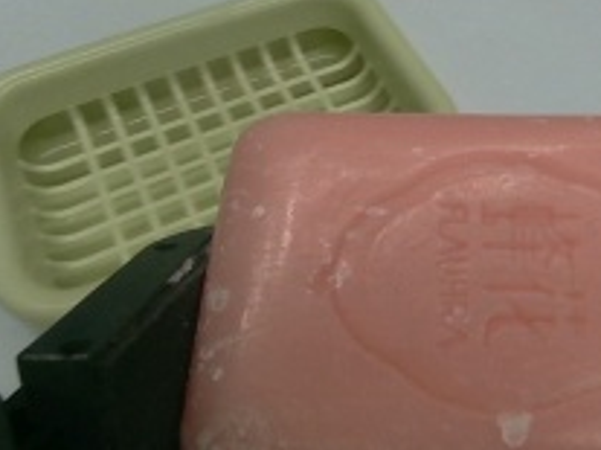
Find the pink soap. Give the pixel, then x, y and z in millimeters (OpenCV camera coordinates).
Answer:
[506, 323], at (24, 11, 69)

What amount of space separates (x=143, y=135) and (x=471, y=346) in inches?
5.80

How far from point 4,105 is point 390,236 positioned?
14.8cm

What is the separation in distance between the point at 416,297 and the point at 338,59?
149mm

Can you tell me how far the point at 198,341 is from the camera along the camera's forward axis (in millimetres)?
79

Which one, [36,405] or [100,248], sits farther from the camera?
[100,248]

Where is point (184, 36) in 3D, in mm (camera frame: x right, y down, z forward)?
(-33, -56, 196)

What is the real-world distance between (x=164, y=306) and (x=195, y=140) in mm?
122

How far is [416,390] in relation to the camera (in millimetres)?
68

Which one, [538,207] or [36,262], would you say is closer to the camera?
[538,207]

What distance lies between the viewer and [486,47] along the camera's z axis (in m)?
0.222

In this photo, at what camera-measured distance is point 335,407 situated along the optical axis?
7.0 centimetres

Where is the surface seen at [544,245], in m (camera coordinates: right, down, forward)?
(0.029, 0.002, 0.072)

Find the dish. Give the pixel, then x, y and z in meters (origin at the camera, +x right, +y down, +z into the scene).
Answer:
(120, 129), at (-0.051, -0.028, 0.198)

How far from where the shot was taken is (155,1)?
0.252 m

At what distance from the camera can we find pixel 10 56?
0.243 meters

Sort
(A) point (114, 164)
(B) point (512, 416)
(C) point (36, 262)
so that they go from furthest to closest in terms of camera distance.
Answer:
(A) point (114, 164) → (C) point (36, 262) → (B) point (512, 416)

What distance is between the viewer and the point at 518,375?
0.067m

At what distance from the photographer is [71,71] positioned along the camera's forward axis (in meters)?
0.193
